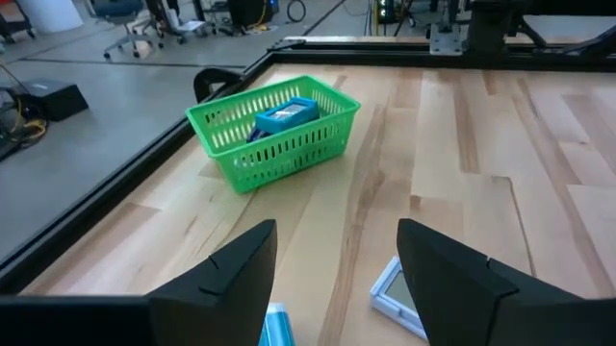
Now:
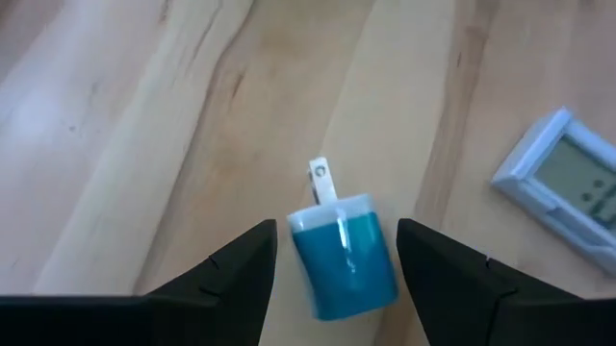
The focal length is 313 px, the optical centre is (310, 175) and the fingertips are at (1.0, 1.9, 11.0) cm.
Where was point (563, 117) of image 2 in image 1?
[394, 261]
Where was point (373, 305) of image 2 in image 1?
out of view
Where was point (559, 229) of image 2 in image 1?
[409, 325]
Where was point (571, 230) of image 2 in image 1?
[414, 324]
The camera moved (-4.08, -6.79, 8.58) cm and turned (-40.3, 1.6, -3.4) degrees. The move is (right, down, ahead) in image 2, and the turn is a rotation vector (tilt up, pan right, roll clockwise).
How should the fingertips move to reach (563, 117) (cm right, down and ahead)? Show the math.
Same point in image 1: (394, 261)
Lens distortion: small
With the camera's turn undone = (394, 261) rotated by (40.3, -1.6, 3.4) degrees = (390, 35)
Disparity in x = 390 - 563 = -173 px
Pixels from centre = 390 - 310 = 80 px
Depth = (focal length · move right - pixels from centre · move ahead) / disparity = (313 · (-4.08) - 80 · 8.58) / (-173) = (-1277.04 - 686.4) / (-173) = -1963.44 / (-173) = 11.3 cm
Right of the camera = (x - centre x) · depth / focal length = (563 - 310) · 11.3 / 313 = 9.1 cm
Down from the camera = (y - centre y) · depth / focal length = (117 - 175) · 11.3 / 313 = -2.1 cm
From the fingertips = (right, down, depth) - fingertips = (9.1, -2.1, 11.3) - (1.0, 1.9, 11.0) = (8.1, -4.0, 0.3) cm
Between the fingers? no
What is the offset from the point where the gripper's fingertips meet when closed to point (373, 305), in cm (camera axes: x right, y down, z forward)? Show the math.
Same point in image 1: out of view, so can't triangulate
Depth ≈ 9.4 cm
Right of the camera = (x - centre x) · depth / focal length = (373 - 310) · 9.4 / 313 = 1.9 cm
Down from the camera = (y - centre y) · depth / focal length = (305 - 175) · 9.4 / 313 = 3.9 cm
From the fingertips = (right, down, depth) - fingertips = (1.9, 3.9, 9.4) - (1.0, 1.9, 11.0) = (0.9, 2.0, -1.6) cm
Between the fingers? maybe
